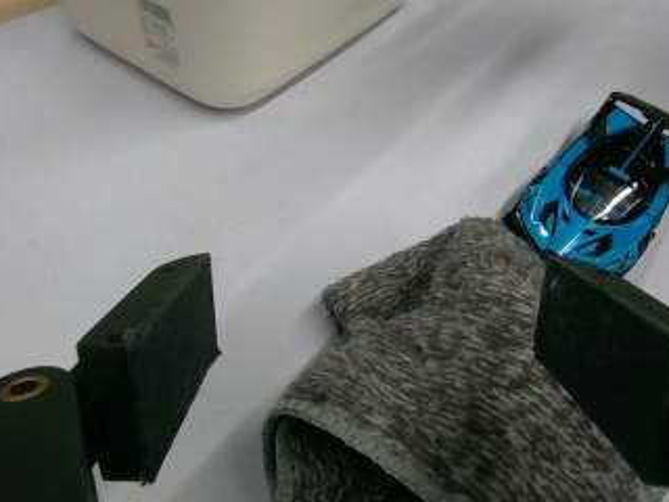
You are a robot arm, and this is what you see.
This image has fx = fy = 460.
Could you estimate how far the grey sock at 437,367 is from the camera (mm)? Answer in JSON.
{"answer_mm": 124}
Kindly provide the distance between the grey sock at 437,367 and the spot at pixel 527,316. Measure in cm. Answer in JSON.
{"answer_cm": 3.0}
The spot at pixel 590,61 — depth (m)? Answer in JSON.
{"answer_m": 0.376}
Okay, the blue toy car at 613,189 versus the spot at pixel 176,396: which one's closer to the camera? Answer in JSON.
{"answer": "spot at pixel 176,396"}
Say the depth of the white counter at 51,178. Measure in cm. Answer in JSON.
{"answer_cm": 24.4}
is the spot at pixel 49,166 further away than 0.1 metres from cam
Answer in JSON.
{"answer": true}
